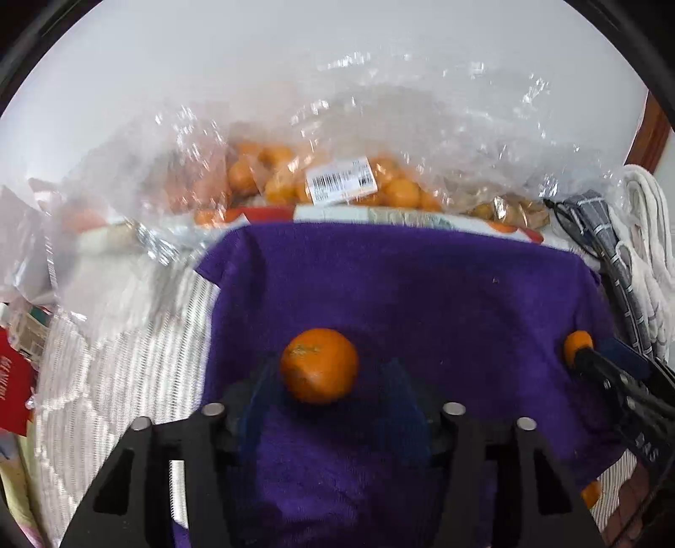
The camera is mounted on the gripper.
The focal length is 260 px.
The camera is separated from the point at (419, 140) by 20.6 cm.
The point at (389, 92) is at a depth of 19.0 cm.
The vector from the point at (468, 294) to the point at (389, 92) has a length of 20.1 cm.
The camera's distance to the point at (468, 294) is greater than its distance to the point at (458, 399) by 4.1 cm.
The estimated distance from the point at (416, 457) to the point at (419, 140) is 24.7 cm.
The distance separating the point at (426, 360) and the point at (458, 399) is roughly 3.4 cm.
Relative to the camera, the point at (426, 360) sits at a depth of 15.5 cm.
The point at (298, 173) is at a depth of 20.9 cm.
